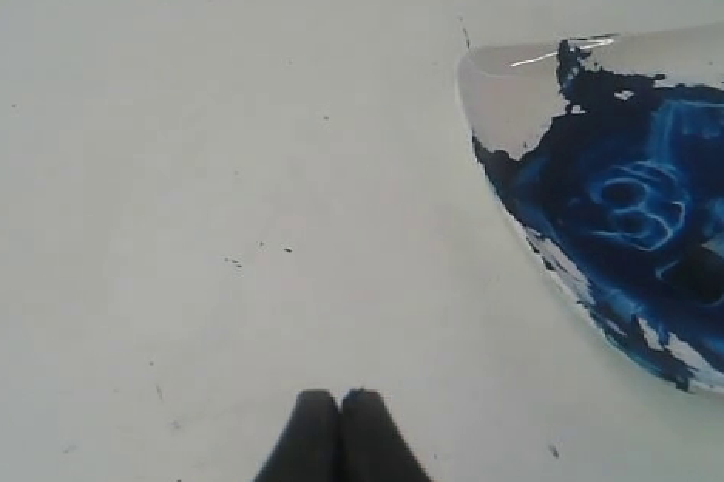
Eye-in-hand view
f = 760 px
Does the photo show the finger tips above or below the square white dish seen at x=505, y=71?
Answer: below
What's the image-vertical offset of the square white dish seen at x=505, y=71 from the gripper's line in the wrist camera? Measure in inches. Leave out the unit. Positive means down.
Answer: -0.6
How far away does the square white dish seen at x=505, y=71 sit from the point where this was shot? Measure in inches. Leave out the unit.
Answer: 16.3
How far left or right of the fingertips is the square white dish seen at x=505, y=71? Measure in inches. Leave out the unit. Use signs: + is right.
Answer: 3.8
